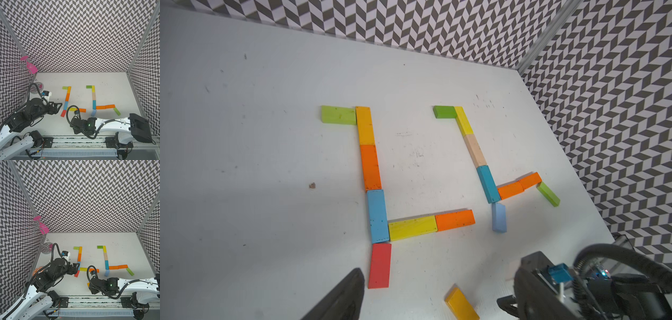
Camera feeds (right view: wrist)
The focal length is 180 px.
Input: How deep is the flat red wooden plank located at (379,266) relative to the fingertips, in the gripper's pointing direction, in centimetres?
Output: Roughly 12.7 centimetres
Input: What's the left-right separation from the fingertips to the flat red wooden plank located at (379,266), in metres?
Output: 0.080 metres left
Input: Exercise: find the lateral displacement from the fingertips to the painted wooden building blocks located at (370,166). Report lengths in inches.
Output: 4.4 inches left
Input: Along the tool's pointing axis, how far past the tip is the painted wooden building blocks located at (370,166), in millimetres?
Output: Roughly 245 millimetres
